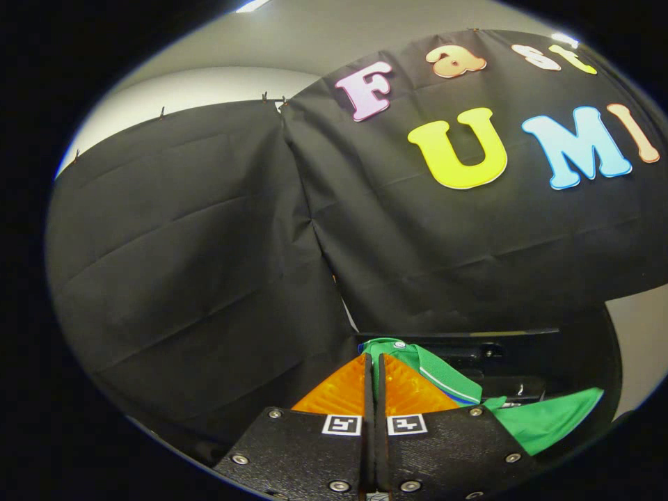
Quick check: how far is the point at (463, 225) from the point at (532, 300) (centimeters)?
Approximately 42.1 cm.
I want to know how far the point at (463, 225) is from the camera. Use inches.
27.1 in or so.
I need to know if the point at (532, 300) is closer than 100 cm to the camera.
Yes
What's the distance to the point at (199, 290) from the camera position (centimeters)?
Somewhere near 64.4 cm.
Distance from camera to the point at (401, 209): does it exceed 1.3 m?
No
